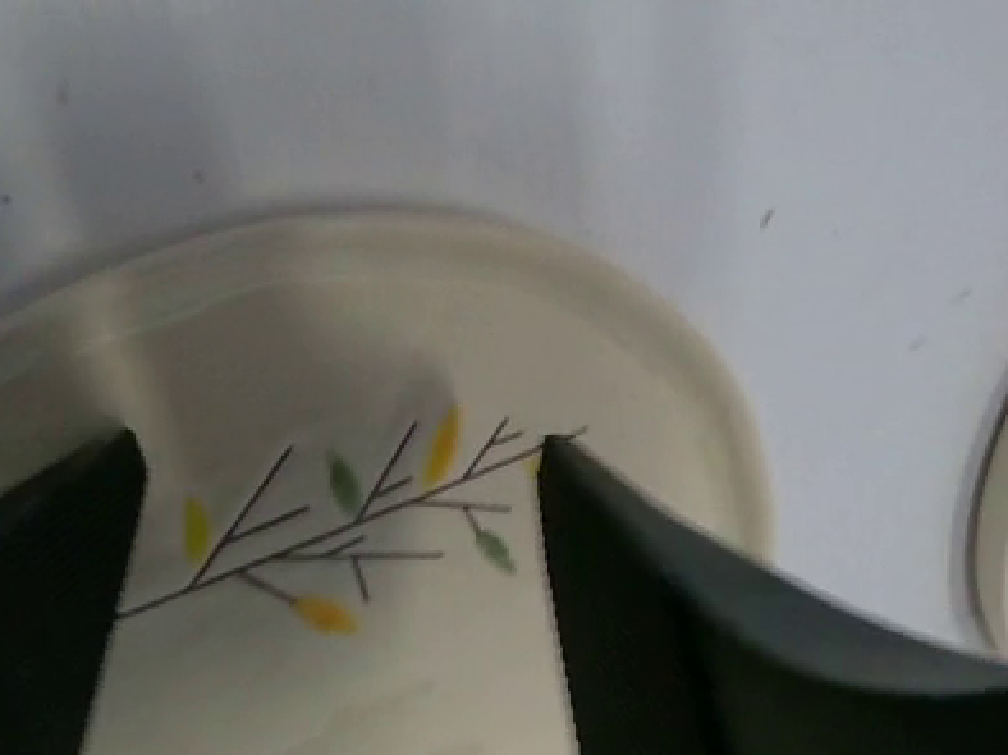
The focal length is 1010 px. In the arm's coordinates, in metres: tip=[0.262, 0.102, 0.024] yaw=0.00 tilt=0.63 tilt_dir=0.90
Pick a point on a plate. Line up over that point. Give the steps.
Plate: at (328, 746)
Going straight down, the gripper lands at: (306, 422)
Gap right in the picture ≈ 0.004 m
Gap up in the picture ≈ -0.071 m
Picture right, in the arm's axes = (cos(yaw), sin(yaw)) = (cos(0.00), sin(0.00)) = (1.000, 0.000)
Picture up, in the arm's axes = (-sin(yaw), cos(yaw)) = (0.000, 1.000)
Move = gap right × picture right + gap up × picture up = 0.004 × (1.000, 0.000) + (-0.071) × (0.000, 1.000) = (0.004, -0.071) m
Target = tip + move = (0.262, 0.102) + (0.004, -0.071) = (0.266, 0.031) m
Distance to move = √(0.004² + (-0.071)²) = 0.071 m
Lined up before the move (within 0.02 m)? 0.071 ≥ 0.02, so no
